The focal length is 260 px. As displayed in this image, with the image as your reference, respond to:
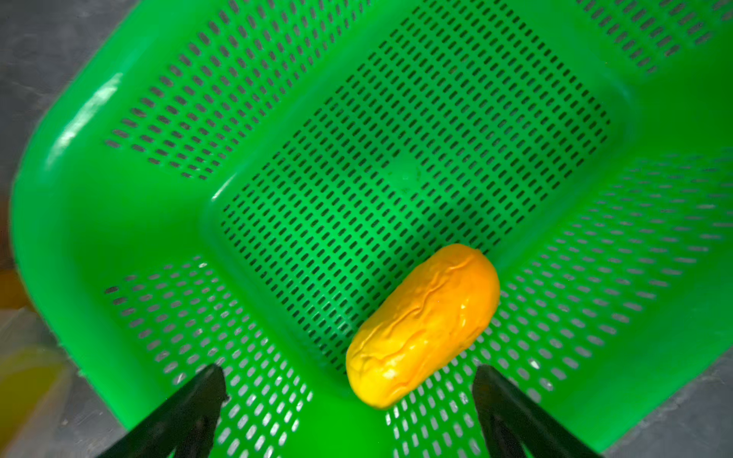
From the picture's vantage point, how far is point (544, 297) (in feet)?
0.51

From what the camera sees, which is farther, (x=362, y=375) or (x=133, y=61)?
(x=362, y=375)

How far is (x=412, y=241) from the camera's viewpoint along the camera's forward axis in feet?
0.64

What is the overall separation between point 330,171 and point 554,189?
0.547 feet

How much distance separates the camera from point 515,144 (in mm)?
188

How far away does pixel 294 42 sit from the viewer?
163mm

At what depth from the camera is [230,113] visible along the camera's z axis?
168mm

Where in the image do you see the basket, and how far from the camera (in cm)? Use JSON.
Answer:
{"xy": [79, 199], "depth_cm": 12.7}

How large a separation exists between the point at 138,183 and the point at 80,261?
4.8 cm

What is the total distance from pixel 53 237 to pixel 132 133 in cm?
5.9

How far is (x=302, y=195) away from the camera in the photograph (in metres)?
0.20

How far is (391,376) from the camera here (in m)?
0.15

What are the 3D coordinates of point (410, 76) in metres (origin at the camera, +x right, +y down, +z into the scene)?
(0.044, -0.109, 0.196)

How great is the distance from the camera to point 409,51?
0.19 meters

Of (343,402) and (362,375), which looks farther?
(343,402)

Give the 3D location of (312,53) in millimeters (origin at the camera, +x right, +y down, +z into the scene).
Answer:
(-28, -114, 178)

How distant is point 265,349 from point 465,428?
13.4 cm

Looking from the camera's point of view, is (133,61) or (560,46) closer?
(133,61)
